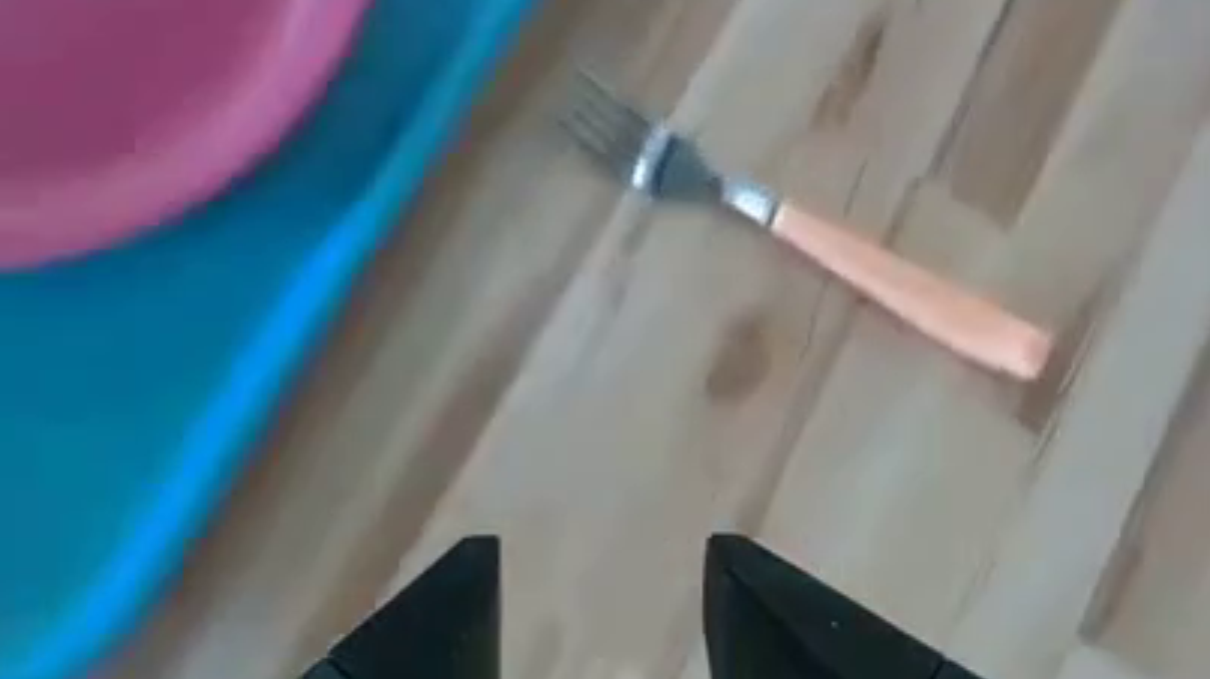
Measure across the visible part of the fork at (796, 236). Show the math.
Physical size ≈ 20.0 cm
Edge pixels: (568, 107), (1036, 371)
Apparent size = √((1036 − 568)² + (371 − 107)²) = 537 px
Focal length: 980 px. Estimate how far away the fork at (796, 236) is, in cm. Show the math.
Distance from the camera = focal length × physical size ÷ apparent size = 980 × 20.0 ÷ 537 = 36.5 cm
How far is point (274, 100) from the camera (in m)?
0.29
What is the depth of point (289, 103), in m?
0.29
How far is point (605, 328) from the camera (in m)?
0.34
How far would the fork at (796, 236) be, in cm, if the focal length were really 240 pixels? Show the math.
Distance from the camera = focal length × physical size ÷ apparent size = 240 × 20.0 ÷ 537 = 8.9 cm
